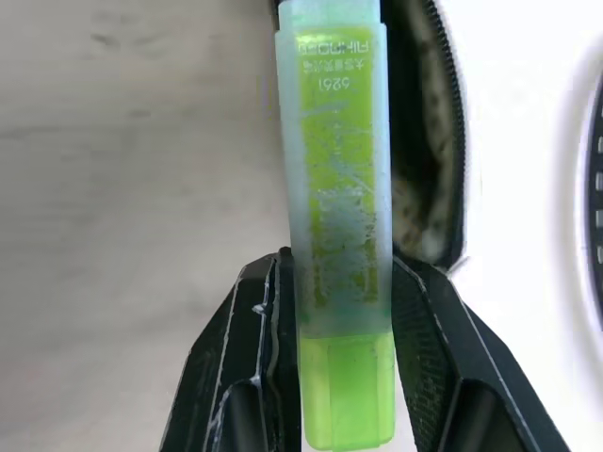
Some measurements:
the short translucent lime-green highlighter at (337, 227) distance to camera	8.4 cm
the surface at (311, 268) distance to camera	8.7 cm
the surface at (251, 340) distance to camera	6.3 cm
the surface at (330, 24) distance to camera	7.8 cm
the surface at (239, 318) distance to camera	6.6 cm
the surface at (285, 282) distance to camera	7.9 cm
